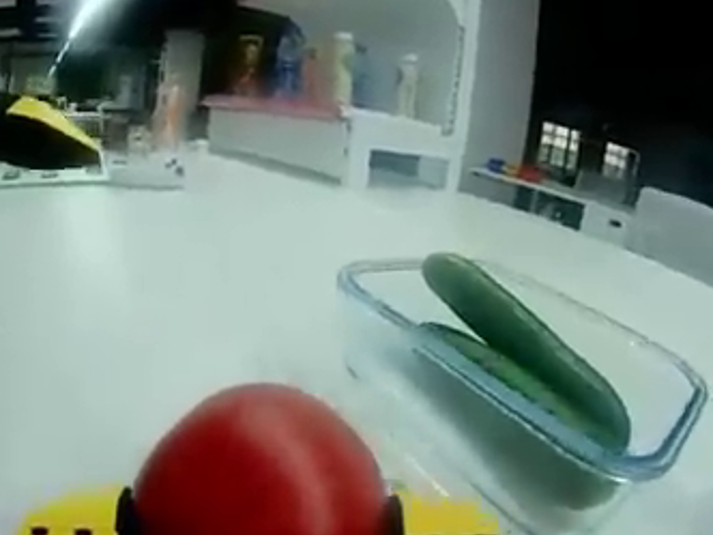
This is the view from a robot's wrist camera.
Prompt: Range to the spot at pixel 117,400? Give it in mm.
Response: ~189 mm

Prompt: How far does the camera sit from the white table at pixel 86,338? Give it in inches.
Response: ~9.2 in

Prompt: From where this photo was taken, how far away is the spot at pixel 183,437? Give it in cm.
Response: ~9.1 cm

